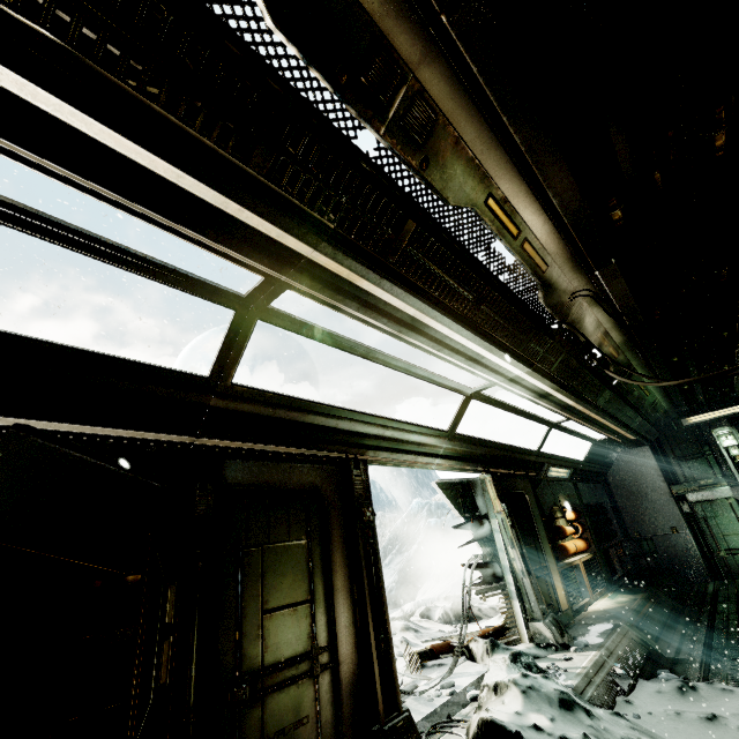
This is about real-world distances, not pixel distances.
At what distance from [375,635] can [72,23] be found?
4.53 meters

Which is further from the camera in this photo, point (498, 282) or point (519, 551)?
point (519, 551)

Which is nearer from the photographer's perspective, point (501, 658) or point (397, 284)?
point (397, 284)

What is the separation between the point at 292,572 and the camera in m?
3.34

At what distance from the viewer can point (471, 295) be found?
3496 mm

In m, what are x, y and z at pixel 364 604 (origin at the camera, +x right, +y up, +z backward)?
(-0.05, -2.24, -3.53)

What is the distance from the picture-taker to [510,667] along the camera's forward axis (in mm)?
4797

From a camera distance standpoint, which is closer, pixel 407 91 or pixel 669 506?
pixel 407 91

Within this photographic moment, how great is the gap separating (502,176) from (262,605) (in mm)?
3967

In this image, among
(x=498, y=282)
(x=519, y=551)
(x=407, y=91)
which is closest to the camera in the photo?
(x=407, y=91)

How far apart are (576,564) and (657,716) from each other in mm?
4638

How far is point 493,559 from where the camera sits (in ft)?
22.3

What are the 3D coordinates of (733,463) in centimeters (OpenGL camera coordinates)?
(1058, -273, -1073)

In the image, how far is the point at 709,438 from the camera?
11.4m

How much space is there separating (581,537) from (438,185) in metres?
10.6

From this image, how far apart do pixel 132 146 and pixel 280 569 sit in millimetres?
3218

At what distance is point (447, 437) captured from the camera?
550 centimetres

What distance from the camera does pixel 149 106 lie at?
1638mm

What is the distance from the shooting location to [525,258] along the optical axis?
12.0 ft

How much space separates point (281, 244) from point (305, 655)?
10.9 ft

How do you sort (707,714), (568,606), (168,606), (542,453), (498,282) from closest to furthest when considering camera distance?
(168,606) → (498,282) → (707,714) → (568,606) → (542,453)

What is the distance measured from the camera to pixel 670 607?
816cm

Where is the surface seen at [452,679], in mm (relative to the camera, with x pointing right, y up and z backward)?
(1088, -4084, -4867)
